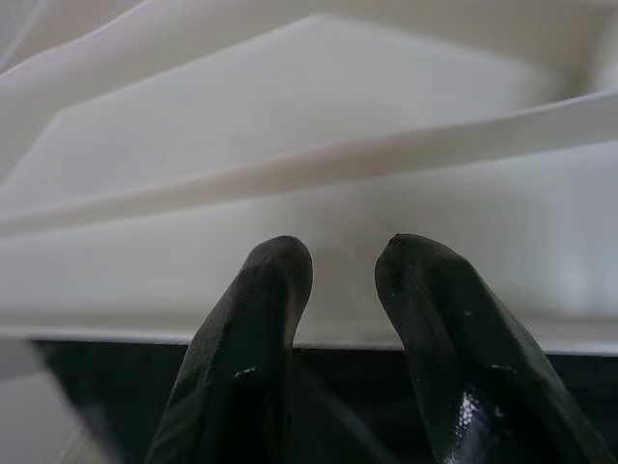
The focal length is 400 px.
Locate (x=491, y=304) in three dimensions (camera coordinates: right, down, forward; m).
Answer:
(0.029, 0.012, 0.063)

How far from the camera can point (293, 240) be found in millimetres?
92

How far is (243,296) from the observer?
0.07 meters

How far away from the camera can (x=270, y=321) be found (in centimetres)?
6.5

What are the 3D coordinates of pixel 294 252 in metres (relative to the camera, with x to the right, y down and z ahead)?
(-0.004, 0.005, 0.087)

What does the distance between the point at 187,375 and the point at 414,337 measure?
1.67 inches

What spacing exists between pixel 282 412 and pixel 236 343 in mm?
14

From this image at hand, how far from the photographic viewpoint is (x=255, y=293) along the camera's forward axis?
0.07 meters

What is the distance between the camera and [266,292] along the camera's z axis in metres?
0.07

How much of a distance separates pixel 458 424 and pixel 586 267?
67 mm

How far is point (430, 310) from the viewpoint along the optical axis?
6.7cm

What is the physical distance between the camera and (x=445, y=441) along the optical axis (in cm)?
6.2

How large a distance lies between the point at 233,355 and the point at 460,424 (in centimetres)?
3.6

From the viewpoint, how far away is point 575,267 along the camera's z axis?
101 millimetres

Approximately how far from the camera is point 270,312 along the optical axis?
6.7 cm

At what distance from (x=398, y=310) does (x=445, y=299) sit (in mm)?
22

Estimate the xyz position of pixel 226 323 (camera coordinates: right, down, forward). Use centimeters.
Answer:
(-1.5, 1.5, 6.5)
